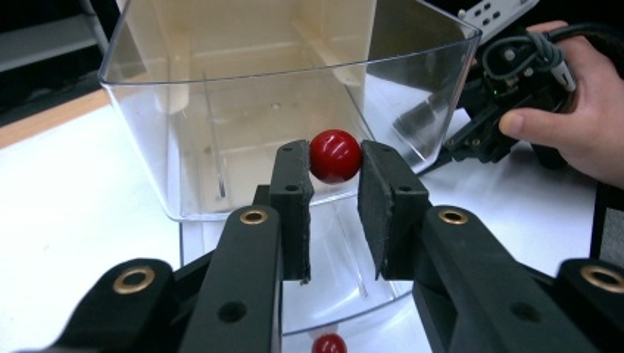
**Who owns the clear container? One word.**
Unknown

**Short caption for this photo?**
Gripper at a clear plastic container

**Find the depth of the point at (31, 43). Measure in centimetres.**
159.8 centimeters

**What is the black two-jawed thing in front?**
A robot gripper

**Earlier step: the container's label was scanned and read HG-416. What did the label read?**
The label read HG-416.

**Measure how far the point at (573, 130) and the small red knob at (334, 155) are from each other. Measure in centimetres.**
20.1 centimeters

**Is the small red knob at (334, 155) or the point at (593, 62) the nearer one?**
the small red knob at (334, 155)

